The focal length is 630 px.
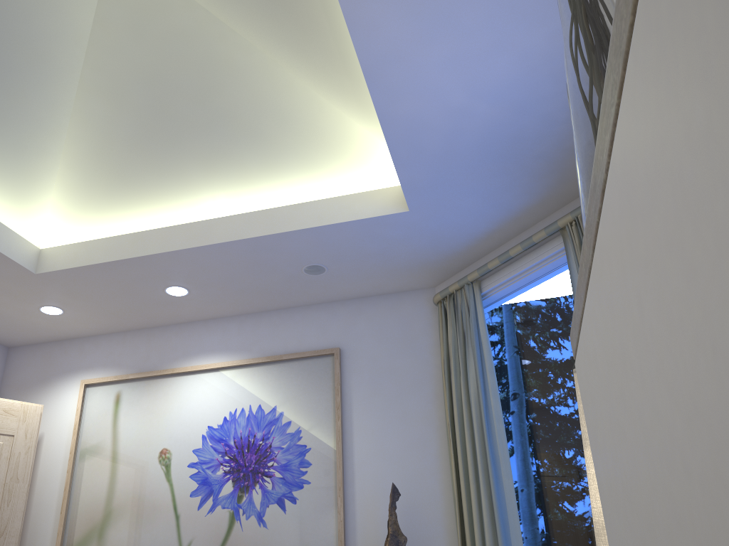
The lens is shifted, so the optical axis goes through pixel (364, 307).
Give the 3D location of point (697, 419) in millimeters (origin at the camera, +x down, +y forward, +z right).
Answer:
(42, 234, 124)

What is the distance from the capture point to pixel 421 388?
342cm

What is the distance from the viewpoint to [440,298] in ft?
11.3

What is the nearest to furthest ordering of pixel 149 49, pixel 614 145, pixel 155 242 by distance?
pixel 614 145, pixel 149 49, pixel 155 242

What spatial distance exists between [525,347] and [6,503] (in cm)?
293

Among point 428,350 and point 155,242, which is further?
point 428,350

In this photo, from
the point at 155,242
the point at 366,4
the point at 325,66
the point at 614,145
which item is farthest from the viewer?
the point at 155,242

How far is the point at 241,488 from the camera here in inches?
135

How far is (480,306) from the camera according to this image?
3.21m

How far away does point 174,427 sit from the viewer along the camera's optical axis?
368 centimetres

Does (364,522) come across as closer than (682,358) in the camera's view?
No

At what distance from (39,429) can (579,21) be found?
3994mm

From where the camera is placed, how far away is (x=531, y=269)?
303 cm

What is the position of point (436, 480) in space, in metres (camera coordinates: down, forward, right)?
(0.89, 3.21, 0.37)

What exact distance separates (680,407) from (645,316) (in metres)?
0.05

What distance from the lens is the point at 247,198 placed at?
3213 mm

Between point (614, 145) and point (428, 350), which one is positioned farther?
point (428, 350)

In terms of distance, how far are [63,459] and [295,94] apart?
2571mm

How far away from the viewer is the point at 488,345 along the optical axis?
312cm

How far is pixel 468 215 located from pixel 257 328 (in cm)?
154

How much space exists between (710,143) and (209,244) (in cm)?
305

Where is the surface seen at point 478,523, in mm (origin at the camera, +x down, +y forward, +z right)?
(985, 2861, 519)

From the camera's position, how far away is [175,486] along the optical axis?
3.53m
